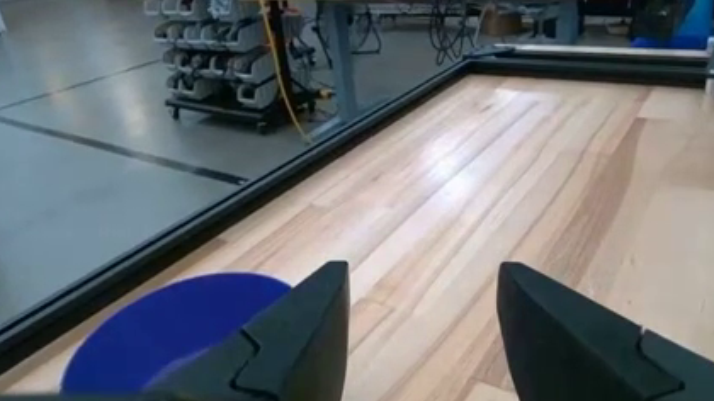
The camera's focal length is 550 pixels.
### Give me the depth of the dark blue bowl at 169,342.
314 millimetres

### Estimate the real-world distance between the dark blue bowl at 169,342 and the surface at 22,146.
3508 millimetres

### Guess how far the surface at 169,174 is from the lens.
2680 millimetres

